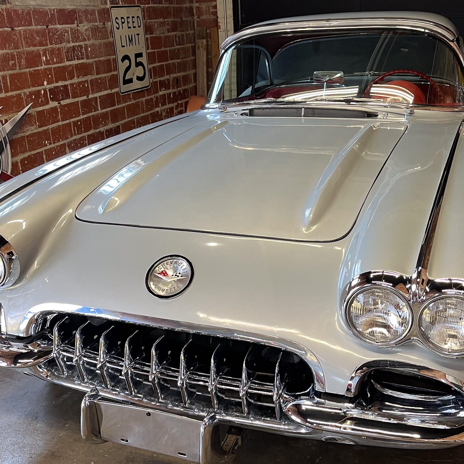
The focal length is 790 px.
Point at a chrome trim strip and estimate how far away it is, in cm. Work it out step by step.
Location: (289, 345)
Opposite edges: (31, 308), (316, 357)
Size in pixels = √((316 - 31)² + (357 - 308)²) = 289 px
Real size ≈ 72.8 cm
Distance = focal length × real size / size in pixels = 790 × 72.8 / 289 = 199.0 cm
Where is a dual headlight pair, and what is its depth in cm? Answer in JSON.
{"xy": [433, 320], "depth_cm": 179.6}
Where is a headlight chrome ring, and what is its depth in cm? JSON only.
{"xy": [453, 325], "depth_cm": 179.3}
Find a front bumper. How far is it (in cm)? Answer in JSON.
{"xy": [288, 409], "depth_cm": 191.1}
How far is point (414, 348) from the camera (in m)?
1.843
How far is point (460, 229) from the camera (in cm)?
193.6
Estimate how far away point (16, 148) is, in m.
4.439
